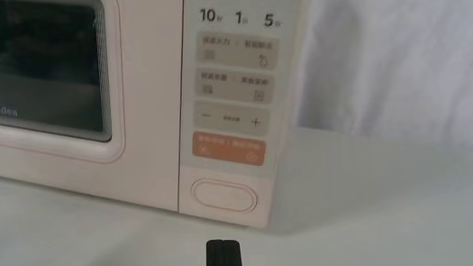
Please estimate the real-world length of the orange key, taking its longest visible dimension.
0.057 m.
Please estimate the real-world length of the wide oval button, taking its longest visible dimension.
0.058 m.
Using depth, how far is the wide oval button near (223, 197) from the orange key near (230, 148)?
0.049 m.
